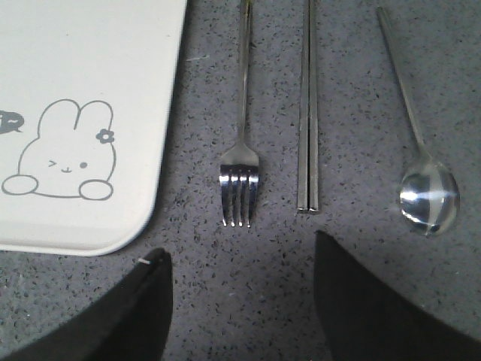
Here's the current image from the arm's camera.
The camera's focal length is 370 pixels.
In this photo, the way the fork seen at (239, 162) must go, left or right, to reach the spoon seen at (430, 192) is right.
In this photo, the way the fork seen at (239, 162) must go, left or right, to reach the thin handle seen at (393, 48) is right.
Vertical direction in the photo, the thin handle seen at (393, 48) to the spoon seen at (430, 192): down.
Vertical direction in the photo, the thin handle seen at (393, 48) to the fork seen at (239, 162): down.
